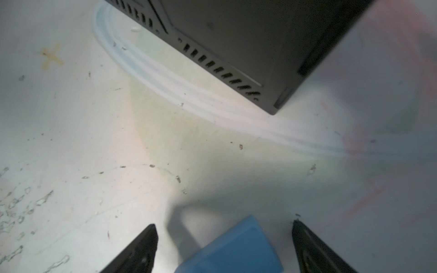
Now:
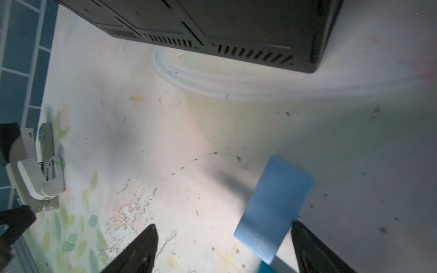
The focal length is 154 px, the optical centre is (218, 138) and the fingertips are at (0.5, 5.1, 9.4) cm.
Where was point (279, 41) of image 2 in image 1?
[252, 74]
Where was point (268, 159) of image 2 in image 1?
[210, 189]
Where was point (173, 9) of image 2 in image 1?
out of view
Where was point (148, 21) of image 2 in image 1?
out of view
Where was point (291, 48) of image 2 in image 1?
[261, 86]
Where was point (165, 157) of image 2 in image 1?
[78, 153]
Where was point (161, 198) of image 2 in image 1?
[57, 206]
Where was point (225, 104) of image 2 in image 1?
[177, 113]
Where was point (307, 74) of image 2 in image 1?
[267, 114]
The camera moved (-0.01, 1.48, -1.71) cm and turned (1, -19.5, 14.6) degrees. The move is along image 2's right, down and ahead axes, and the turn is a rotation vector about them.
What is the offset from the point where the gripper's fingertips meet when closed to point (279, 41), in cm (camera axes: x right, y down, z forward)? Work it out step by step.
Match in image 1: (252, 74)
Lens distortion: small, but non-square pixels can throw off triangulation
Depth by eye ≈ 8.3 cm
Right of the camera ≈ 3.3 cm
Down from the camera ≈ -4.9 cm
From the fingertips = (right, down, depth) - fingertips = (3.3, -4.9, 8.3) - (0.5, 5.1, 9.4) = (2.8, -10.0, -1.1) cm
Between the fingers? no
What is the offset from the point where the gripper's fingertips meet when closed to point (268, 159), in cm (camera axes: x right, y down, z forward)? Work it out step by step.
Match in image 1: (210, 189)
Lens distortion: small
With the camera's turn undone = (210, 189) rotated by (-1, 19.5, -14.6) degrees = (278, 188)
Disparity in y = 188 - 159 = 29 px
Pixels from centre = 188 - 138 = 50 px
Depth = (focal length * move down - pixels from centre * move ahead) / disparity = (154 * 1.48 - 50 * (-1.71)) / 29 = (227.92 - (-85.5)) / 29 = 313.42 / 29 = 10.8 cm
Right of the camera = (x - centre x) * depth / focal length = (268 - 218) * 10.8 / 154 = 3.5 cm
Down from the camera = (y - centre y) * depth / focal length = (159 - 138) * 10.8 / 154 = 1.5 cm
From the fingertips = (right, down, depth) - fingertips = (3.5, 1.5, 10.8) - (0.5, 5.1, 9.4) = (3.0, -3.6, 1.4) cm
Between the fingers? no
